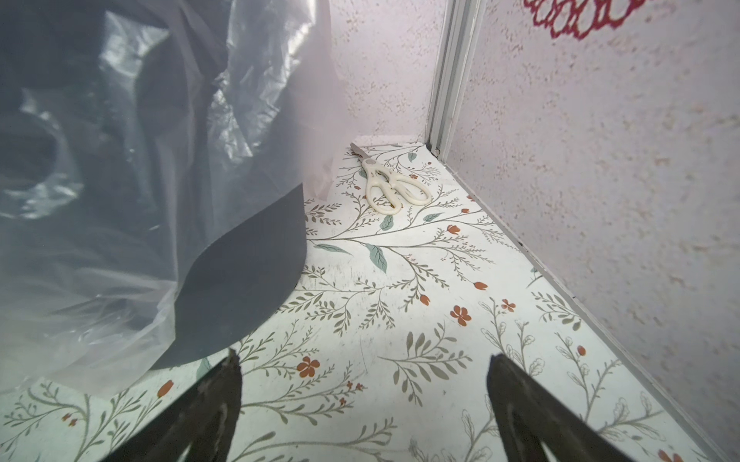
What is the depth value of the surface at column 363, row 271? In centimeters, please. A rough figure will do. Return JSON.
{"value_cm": 25}
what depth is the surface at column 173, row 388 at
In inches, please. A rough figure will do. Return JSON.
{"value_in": 7}
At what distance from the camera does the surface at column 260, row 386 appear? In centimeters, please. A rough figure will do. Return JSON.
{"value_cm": 18}
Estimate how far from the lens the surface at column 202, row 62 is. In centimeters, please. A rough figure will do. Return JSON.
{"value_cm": 9}
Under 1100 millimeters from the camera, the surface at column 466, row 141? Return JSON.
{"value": true}
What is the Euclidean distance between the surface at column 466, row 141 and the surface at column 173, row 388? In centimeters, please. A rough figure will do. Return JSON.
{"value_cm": 48}
